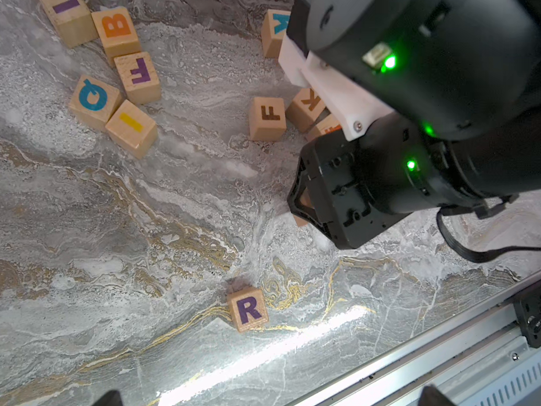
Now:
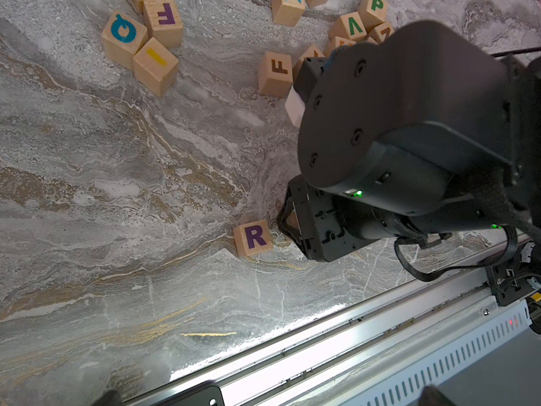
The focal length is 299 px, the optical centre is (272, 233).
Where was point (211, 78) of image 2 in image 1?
[196, 130]
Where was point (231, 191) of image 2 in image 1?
[222, 254]
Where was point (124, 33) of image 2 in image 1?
[94, 100]
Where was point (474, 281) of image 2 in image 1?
[501, 322]
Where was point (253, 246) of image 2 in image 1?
[247, 320]
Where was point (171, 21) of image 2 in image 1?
[145, 78]
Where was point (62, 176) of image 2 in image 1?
[39, 259]
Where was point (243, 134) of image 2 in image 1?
[235, 188]
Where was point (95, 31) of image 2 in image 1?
[66, 95]
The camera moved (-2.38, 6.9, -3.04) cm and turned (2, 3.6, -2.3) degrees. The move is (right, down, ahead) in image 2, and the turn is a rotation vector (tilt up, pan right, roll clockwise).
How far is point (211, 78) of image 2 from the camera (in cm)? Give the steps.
Match in image 1: (196, 130)
Lens distortion: small, but non-square pixels can throw off triangulation
Depth ≈ 32.5 cm
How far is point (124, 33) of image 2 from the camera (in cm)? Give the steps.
Match in image 1: (94, 100)
Lens distortion: small, but non-square pixels can throw off triangulation
Depth ≈ 26.8 cm
